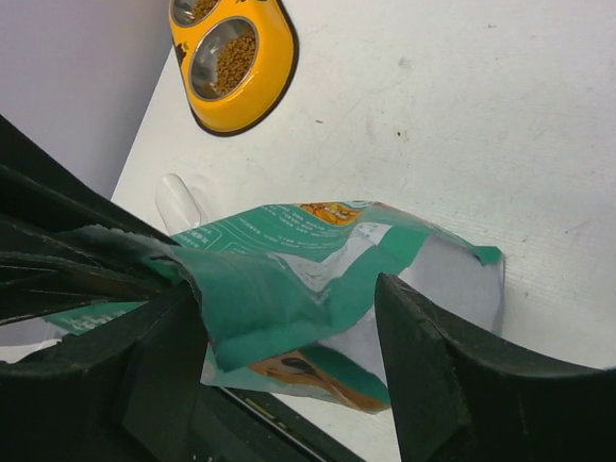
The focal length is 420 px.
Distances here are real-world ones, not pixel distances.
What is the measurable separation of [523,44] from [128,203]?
65.4 cm

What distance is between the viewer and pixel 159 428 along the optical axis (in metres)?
0.092

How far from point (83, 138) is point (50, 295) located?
71.0cm

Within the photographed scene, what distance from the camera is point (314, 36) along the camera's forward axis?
0.601 m

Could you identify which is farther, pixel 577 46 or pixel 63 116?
pixel 63 116

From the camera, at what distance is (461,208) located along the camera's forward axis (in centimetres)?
44.4

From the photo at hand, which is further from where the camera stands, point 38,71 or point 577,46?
point 38,71

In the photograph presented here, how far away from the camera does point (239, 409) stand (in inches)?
21.08

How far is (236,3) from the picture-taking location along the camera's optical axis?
634 mm

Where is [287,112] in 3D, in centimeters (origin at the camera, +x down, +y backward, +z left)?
(-17.0, -59.8, 2.9)

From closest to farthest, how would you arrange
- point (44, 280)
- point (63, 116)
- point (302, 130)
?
point (44, 280) → point (302, 130) → point (63, 116)

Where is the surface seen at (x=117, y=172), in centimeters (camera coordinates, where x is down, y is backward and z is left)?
(-11.5, -82.3, 37.8)

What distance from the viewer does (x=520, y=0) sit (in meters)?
0.455

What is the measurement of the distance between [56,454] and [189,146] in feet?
2.225

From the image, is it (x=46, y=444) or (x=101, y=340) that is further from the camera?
(x=101, y=340)

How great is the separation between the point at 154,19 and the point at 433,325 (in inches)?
34.64

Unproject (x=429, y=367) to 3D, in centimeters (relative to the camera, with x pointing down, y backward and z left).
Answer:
(2.9, -9.1, -2.6)

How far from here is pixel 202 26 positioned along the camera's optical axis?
0.666 meters

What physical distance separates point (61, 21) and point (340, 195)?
55.7 cm

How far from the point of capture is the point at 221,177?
0.639 metres

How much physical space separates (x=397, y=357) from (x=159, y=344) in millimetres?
65

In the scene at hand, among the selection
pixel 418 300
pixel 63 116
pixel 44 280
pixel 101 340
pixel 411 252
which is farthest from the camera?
pixel 63 116

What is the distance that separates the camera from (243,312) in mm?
146
